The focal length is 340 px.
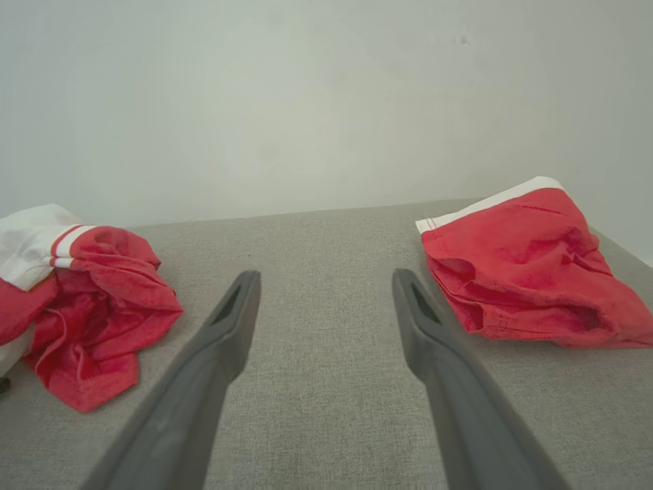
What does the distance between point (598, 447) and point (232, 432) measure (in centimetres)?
21.0

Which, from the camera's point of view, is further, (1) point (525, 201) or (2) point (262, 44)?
(2) point (262, 44)

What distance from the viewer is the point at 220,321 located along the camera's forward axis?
87 millimetres

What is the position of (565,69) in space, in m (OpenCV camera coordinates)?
(0.374, -0.275, 0.510)

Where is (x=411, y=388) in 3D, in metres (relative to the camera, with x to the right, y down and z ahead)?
(0.056, 0.093, 0.206)

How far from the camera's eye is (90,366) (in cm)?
22.4

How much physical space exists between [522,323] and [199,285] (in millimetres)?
271

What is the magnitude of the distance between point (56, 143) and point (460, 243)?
2.110ft

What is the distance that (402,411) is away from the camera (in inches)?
7.61

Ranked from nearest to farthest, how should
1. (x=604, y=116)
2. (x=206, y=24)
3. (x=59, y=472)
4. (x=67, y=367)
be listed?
(x=59, y=472), (x=67, y=367), (x=206, y=24), (x=604, y=116)

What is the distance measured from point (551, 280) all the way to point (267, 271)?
242 mm

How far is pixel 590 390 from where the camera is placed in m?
0.19

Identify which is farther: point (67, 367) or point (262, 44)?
point (262, 44)

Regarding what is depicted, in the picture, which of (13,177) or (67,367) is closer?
(67,367)

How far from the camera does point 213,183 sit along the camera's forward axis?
0.59 m

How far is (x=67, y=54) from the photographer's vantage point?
500 mm

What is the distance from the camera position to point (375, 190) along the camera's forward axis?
59.5 cm

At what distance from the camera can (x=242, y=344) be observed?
87 millimetres

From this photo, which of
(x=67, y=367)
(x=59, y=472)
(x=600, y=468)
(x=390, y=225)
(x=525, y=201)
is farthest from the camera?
(x=390, y=225)

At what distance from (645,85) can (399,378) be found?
660 mm

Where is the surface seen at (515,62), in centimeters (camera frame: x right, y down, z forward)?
(28.9, -27.9, 50.7)

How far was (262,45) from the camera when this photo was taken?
0.50 metres

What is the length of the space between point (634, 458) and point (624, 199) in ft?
2.07
